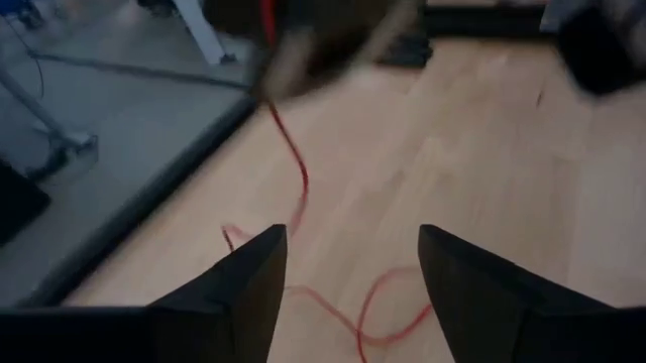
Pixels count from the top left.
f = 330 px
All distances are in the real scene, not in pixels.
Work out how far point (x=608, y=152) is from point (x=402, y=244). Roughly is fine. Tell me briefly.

About 7 inches apart.

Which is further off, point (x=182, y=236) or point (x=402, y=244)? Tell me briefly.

Point (x=182, y=236) is more distant.

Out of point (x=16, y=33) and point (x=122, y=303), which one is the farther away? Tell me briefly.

I'd go with point (x=16, y=33).

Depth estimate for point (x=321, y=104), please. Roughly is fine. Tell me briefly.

It's about 16 inches away.

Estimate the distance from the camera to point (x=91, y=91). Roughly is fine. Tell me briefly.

It's 99 inches away.

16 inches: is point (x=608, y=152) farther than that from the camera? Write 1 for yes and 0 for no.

0

